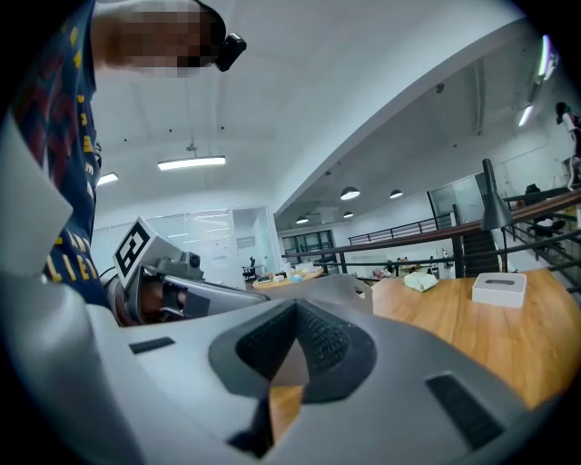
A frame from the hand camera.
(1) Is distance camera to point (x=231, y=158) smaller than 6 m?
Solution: yes
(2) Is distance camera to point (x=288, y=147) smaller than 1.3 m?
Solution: no
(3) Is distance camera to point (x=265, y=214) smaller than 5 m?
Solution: yes
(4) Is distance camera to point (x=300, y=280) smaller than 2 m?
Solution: yes
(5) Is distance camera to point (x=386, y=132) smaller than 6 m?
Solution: yes
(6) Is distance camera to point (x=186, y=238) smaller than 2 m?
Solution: no
